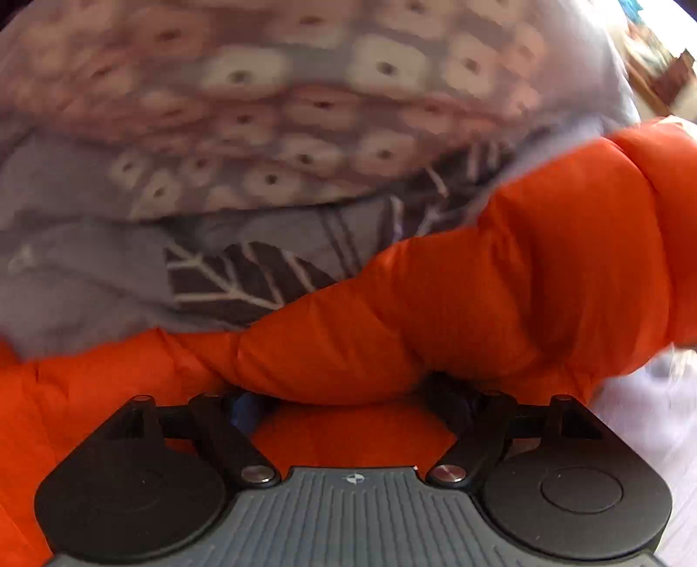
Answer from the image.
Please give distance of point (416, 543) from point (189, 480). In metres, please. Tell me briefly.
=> The distance of point (416, 543) from point (189, 480) is about 0.042 metres.
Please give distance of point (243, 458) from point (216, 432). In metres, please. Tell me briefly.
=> The distance of point (243, 458) from point (216, 432) is about 0.013 metres.
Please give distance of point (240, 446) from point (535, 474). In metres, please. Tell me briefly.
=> The distance of point (240, 446) from point (535, 474) is about 0.063 metres.
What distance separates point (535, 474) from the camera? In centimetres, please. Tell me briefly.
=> Relative to the camera, point (535, 474) sits at a depth of 5.2 centimetres.
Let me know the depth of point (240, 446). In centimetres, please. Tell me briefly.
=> Point (240, 446) has a depth from the camera of 6.6 centimetres.
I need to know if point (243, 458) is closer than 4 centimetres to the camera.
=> no
